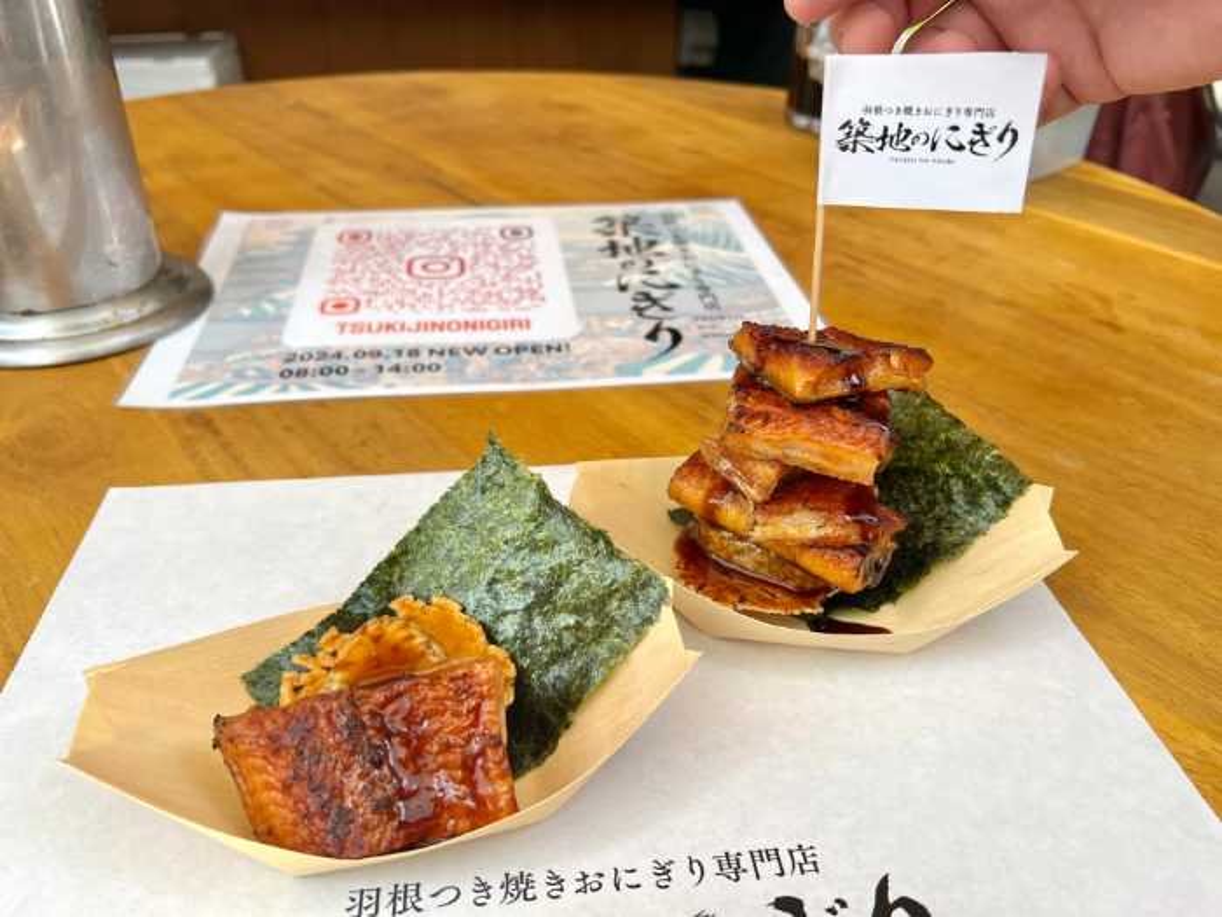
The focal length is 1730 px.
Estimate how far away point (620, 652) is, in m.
0.423
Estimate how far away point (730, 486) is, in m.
0.465
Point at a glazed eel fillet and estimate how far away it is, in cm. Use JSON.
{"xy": [374, 764], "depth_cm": 39.6}
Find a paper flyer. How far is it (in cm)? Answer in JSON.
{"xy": [470, 301], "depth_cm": 65.2}
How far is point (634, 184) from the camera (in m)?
0.777
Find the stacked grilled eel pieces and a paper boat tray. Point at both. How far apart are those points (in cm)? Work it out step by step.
Stacked grilled eel pieces: at (802, 461), depth: about 45.6 cm
Paper boat tray: at (201, 685), depth: about 42.4 cm
Difference across the image: about 16.0 cm
Depth difference = 45.6 - 42.4 = 3.2 cm
Distance = sqrt(difference across the image^2 + depth difference^2) = sqrt(16.0^2 + 3.2^2) = 16.3 cm
